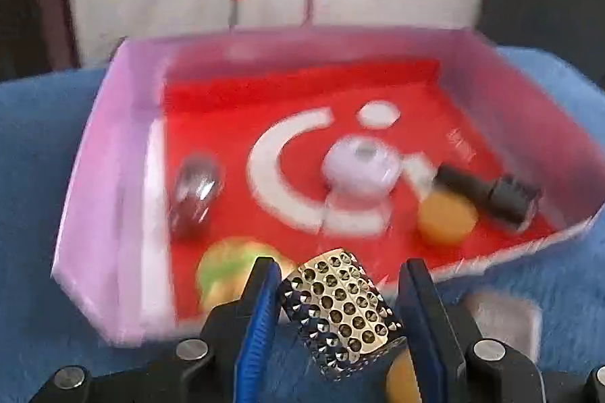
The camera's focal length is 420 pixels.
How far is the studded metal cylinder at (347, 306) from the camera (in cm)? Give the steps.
Real size ≈ 2.4 cm
Edge pixels: (300, 335), (376, 289)
Apparent size = √((376 − 300)² + (335 − 289)²) = 89 px
Distance = focal length × real size ÷ apparent size = 420 × 2.4 ÷ 89 = 11.3 cm
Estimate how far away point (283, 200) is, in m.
0.273
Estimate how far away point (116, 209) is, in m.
0.235
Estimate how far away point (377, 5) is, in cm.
141.4
